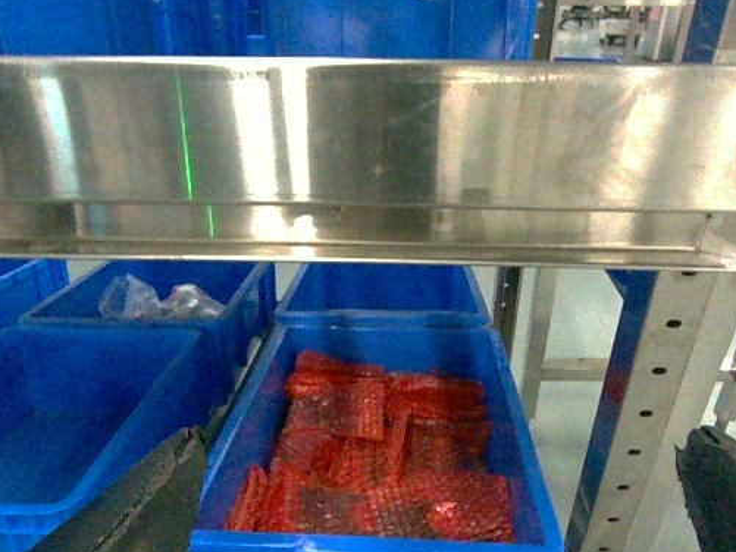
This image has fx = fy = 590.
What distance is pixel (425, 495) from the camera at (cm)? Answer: Approx. 66.1 cm
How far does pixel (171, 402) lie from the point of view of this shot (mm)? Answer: Approx. 808 mm
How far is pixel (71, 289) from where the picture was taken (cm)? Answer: Approx. 111.4 cm
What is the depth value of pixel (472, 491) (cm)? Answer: Approx. 65.5 cm
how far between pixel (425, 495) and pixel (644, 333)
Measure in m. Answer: Approx. 0.314 m
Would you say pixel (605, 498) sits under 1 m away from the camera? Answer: Yes
